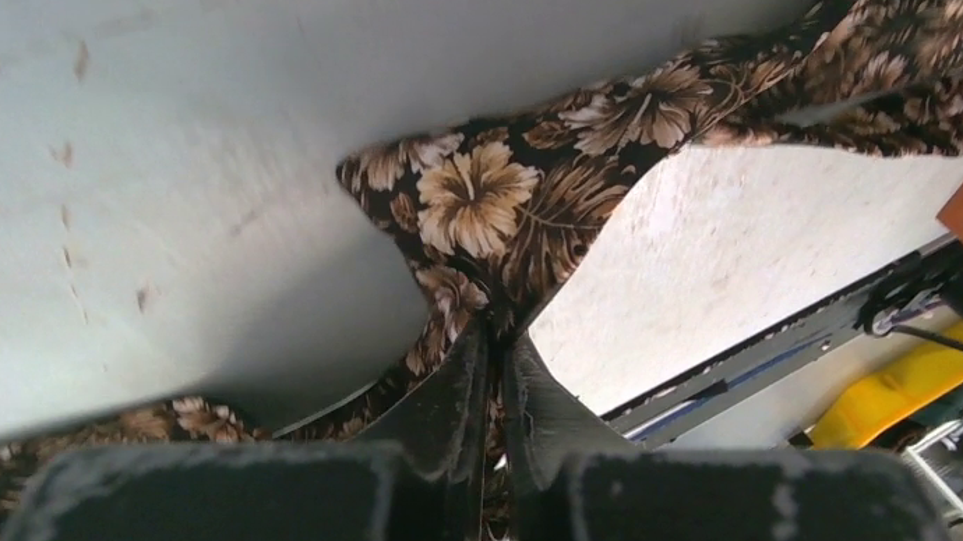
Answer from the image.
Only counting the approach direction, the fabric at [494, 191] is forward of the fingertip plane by two centimetres.
